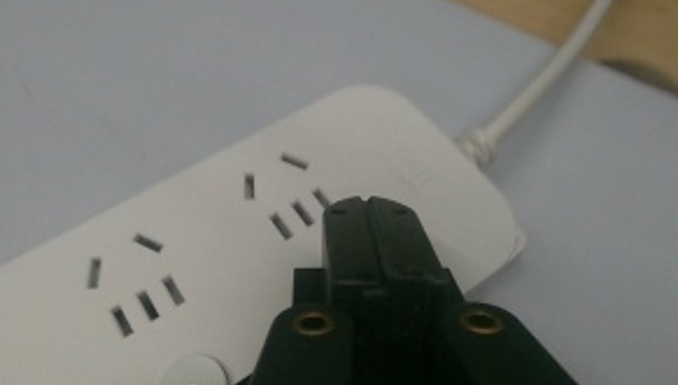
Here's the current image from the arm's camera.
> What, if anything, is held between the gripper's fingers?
Nothing can be seen held between the gripper's fingers.
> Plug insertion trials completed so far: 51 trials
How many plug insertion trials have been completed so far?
So far, 51 trials have been completed.
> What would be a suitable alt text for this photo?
A black robot gripper hovers in front of a white power strip on a pale surface.
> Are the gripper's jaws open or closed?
The gripper's jaws are closed.
> Distance from camera: which is greater, pixel x=236, y=45 or pixel x=45, y=131?
pixel x=236, y=45
> Which sits further from the lens, the white power strip at x=106, y=288 or pixel x=115, y=78?
pixel x=115, y=78
